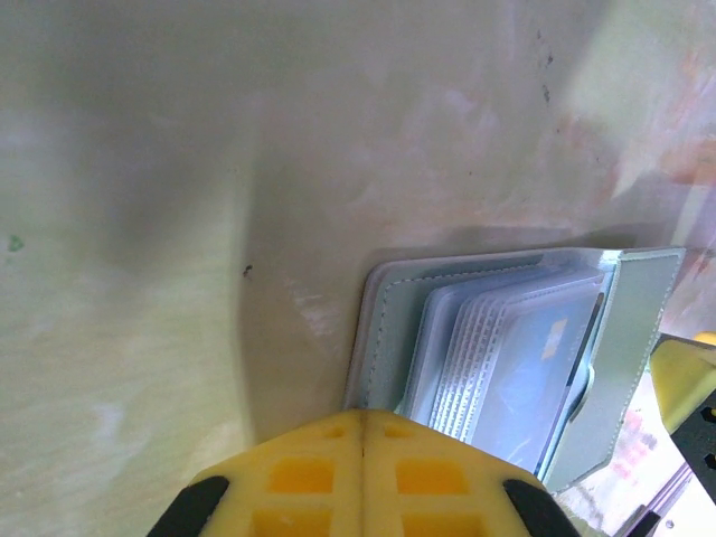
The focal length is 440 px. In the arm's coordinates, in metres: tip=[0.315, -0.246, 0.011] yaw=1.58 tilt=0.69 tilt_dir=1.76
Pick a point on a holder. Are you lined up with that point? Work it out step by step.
Holder: pixel (386, 323)
Spot straight below the gripper: (363, 405)
Gap right in the image ≈ 0.005 m
Gap up in the image ≈ 0.020 m
Image right, in the arm's axes = (cos(yaw), sin(yaw)) = (cos(1.58), sin(1.58)) = (-0.009, 1.000)
Image up, in the arm's axes = (-sin(yaw), cos(yaw)) = (-1.000, -0.009)
Move = gap right × image right + gap up × image up = 0.005 × (-0.009, 1.000) + 0.020 × (-1.000, -0.009) = (-0.020, 0.005) m
Goal = tip + move = (0.315, -0.246) + (-0.020, 0.005) = (0.295, -0.241) m
Length of the move = √((-0.020)² + 0.005²) = 0.021 m
Lined up (within 0.02 m)? 0.021 ≥ 0.02, so no
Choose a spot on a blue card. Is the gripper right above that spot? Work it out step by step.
Blue card: pixel (526, 369)
Spot straight below the gripper: (363, 405)
Gap right in the image ≈ 0.041 m
Gap up in the image ≈ 0.000 m
Image right, in the arm's axes = (cos(yaw), sin(yaw)) = (cos(1.58), sin(1.58)) = (-0.009, 1.000)
Image up, in the arm's axes = (-sin(yaw), cos(yaw)) = (-1.000, -0.009)
Move = gap right × image right + gap up × image up = 0.041 × (-0.009, 1.000) + 0.000 × (-1.000, -0.009) = (0.000, 0.041) m
Goal = tip + move = (0.315, -0.246) + (0.000, 0.041) = (0.315, -0.205) m
Length of the move = √(0.000² + 0.041²) = 0.041 m
Lined up (within 0.02 m)? 0.041 ≥ 0.02, so no
